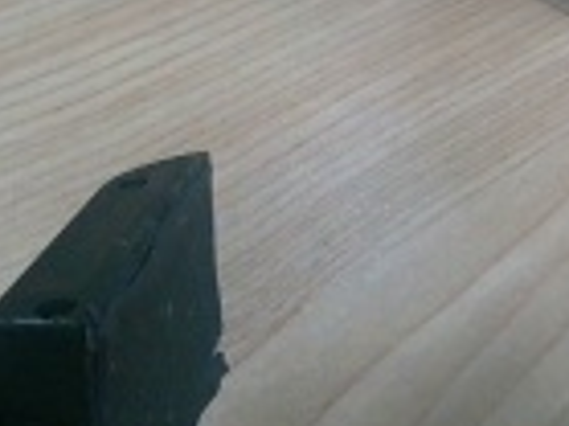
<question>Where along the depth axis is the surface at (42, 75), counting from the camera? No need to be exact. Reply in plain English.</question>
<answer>Around 15 centimetres.</answer>
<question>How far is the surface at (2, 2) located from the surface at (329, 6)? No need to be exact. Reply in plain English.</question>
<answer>6 centimetres or so.</answer>
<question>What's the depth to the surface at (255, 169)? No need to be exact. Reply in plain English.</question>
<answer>Estimated at 14 centimetres.</answer>
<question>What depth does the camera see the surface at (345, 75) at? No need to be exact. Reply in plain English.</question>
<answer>About 15 centimetres.</answer>
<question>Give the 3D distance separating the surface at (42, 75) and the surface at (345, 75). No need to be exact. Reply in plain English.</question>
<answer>I get 5 centimetres.</answer>
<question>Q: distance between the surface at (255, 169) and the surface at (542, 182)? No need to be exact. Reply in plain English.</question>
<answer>Looks like 5 centimetres.</answer>
